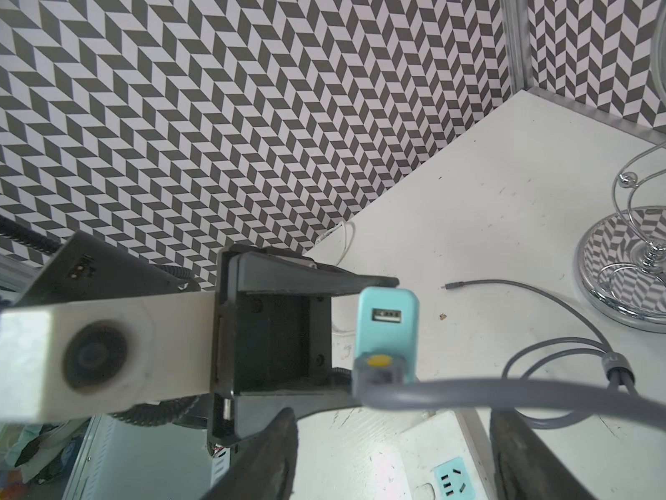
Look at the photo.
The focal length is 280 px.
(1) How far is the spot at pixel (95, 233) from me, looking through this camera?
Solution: 615 mm
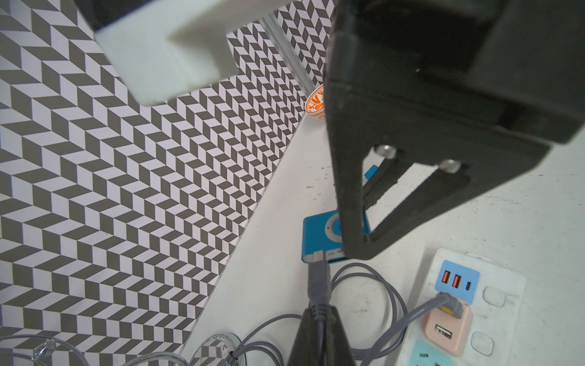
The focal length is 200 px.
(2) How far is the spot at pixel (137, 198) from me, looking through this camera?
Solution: 384 mm
